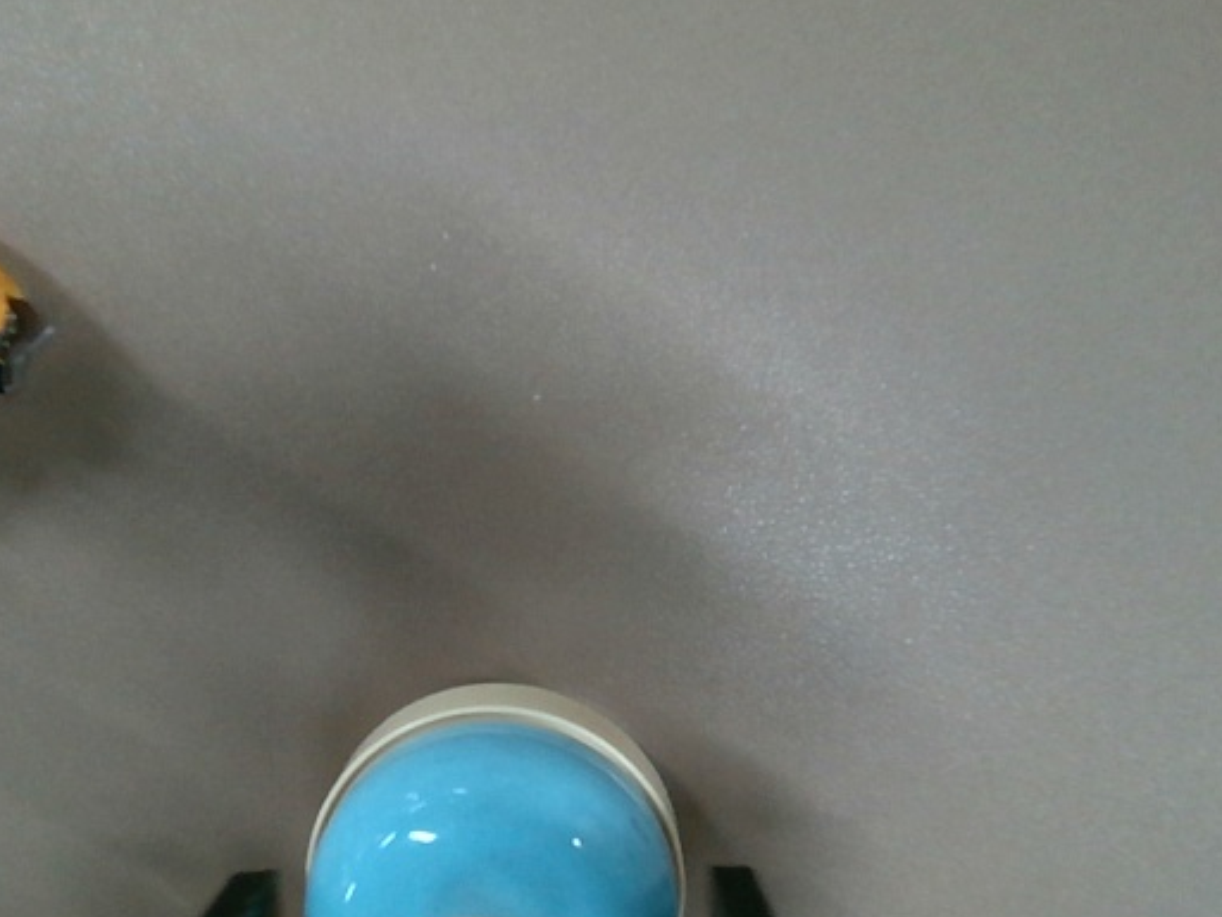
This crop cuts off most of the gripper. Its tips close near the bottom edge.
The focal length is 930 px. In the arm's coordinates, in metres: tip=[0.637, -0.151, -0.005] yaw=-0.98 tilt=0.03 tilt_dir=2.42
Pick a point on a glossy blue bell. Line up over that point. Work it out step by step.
Glossy blue bell: at (496, 908)
Where the gripper would land: (492, 901)
Error right in the picture ~ 0.004 m
Error up in the picture ~ 0.017 m
Picture right, in the arm's axes = (cos(yaw), sin(yaw)) = (cos(-0.98), sin(-0.98)) = (0.557, -0.830)
Picture up, in the arm's axes = (-sin(yaw), cos(yaw)) = (0.830, 0.557)
Move = error right * picture right + error up * picture up = 0.004 * (0.557, -0.830) + 0.017 * (0.830, 0.557) = (0.016, 0.006) m
Target = tip + move = (0.637, -0.151) + (0.016, 0.006) = (0.653, -0.145) m
Length of the move = sqrt(0.016**2 + 0.006**2) = 0.017 m
Lined up before the move (within 0.02 m)? 0.017 < 0.02, so yes
